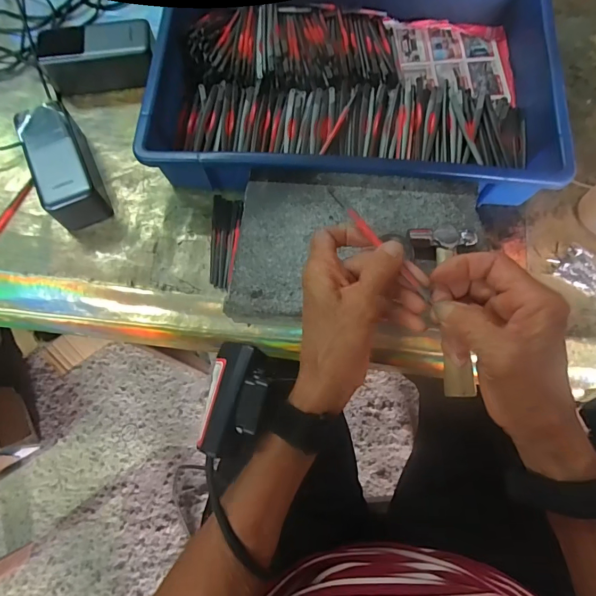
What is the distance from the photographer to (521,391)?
0.718ft

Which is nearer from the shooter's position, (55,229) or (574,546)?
(574,546)

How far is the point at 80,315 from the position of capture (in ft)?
1.428

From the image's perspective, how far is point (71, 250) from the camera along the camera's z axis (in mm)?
434

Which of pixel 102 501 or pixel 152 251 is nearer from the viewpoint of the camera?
pixel 152 251

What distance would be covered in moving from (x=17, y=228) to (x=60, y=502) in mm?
678

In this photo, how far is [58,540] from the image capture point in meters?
0.821

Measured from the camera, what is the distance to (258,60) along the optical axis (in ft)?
1.530

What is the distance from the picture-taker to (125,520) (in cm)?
83.7

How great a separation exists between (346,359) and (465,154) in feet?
1.017

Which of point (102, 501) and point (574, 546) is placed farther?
point (102, 501)

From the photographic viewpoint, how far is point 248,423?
23.6 cm

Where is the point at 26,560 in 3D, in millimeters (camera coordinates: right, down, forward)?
(-548, 529, 809)

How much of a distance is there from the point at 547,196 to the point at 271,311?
0.343m

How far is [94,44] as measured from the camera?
1.490 feet

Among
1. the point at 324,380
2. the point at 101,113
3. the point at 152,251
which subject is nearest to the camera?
the point at 324,380

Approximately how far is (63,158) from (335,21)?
354 mm

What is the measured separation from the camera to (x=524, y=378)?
21.7cm

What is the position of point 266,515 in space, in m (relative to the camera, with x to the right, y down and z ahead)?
(-0.019, 0.133, 0.246)

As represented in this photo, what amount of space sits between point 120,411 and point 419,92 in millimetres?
848

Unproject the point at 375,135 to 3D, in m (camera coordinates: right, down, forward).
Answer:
(0.084, -0.175, 0.434)

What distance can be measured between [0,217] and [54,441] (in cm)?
62.8

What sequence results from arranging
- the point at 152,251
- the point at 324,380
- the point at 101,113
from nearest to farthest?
the point at 324,380, the point at 152,251, the point at 101,113
